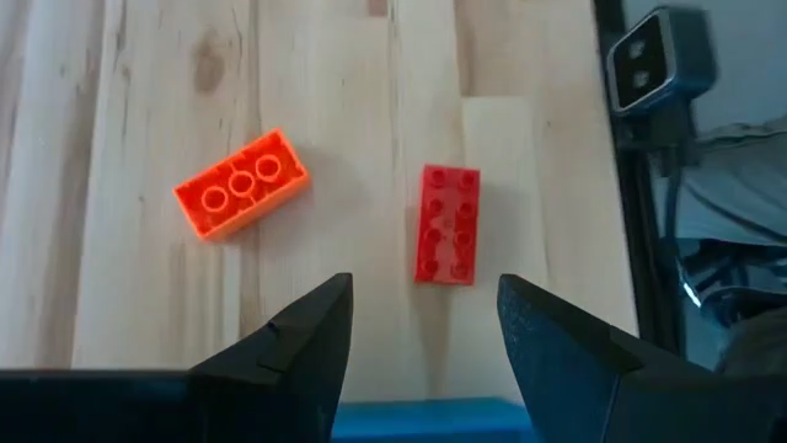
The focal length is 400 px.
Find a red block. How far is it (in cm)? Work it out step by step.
Location: (448, 224)
Edges: (444, 283), (450, 167)
Size in pixels = sqrt((450 - 444)^2 + (283 - 167)^2) = 116 px
True size ≈ 6.2 cm
Distance = focal length * true size / size in pixels = 400 * 6.2 / 116 = 21.4 cm
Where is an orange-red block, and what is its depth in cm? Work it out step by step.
Location: (240, 201)
Edges: (188, 220), (296, 155)
Size in pixels = sqrt((296 - 188)^2 + (220 - 155)^2) = 126 px
True size ≈ 6.4 cm
Distance = focal length * true size / size in pixels = 400 * 6.4 / 126 = 20.3 cm
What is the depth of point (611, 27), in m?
0.258
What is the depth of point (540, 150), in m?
0.244
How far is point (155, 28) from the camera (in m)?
0.245
